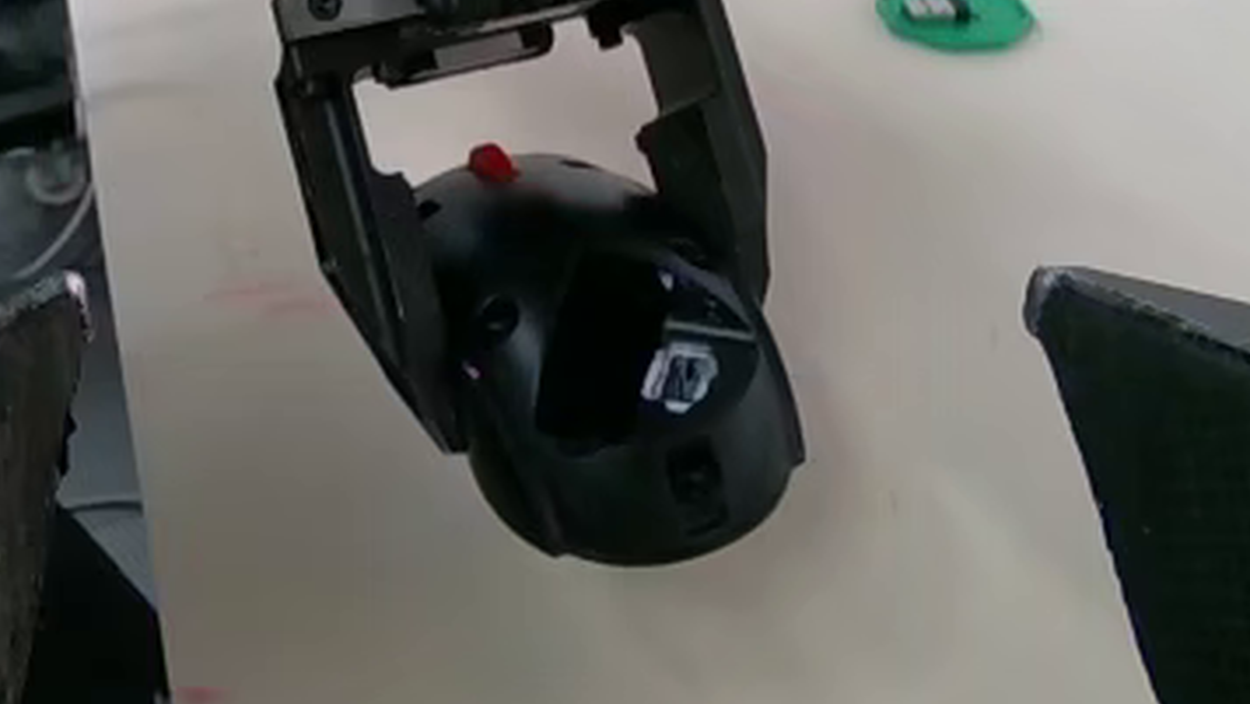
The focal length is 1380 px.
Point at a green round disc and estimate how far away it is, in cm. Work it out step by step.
Location: (943, 12)
Opposite edges: (880, 14), (1031, 14)
Size in the image = 1031 - 880 = 151 px
Physical size ≈ 4.8 cm
Distance = focal length · physical size / size in the image = 1380 · 4.8 / 151 = 43.9 cm
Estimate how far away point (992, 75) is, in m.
0.416
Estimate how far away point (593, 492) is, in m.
0.230
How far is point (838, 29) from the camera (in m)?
0.443
